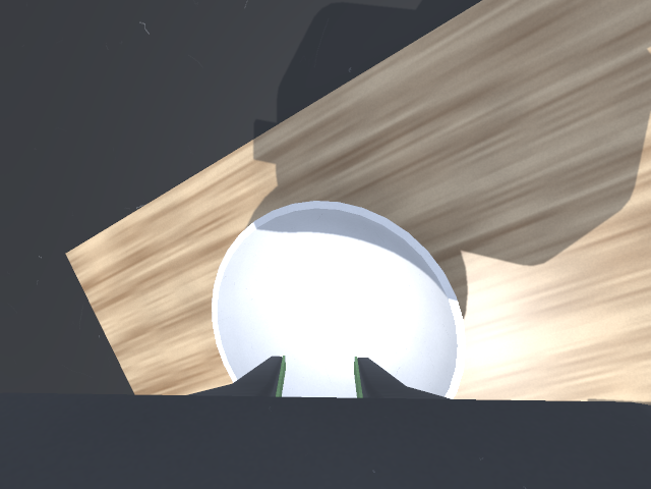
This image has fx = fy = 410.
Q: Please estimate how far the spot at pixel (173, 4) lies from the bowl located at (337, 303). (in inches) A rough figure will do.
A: 6 in.
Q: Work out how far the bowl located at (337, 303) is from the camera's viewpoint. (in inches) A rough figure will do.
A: 8 in.
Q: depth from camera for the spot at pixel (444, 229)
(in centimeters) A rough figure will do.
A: 17 cm.
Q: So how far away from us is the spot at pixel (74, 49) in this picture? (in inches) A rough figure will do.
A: 9 in.
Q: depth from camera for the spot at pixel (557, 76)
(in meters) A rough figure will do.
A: 0.15 m.
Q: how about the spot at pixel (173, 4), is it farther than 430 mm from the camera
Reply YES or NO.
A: NO.
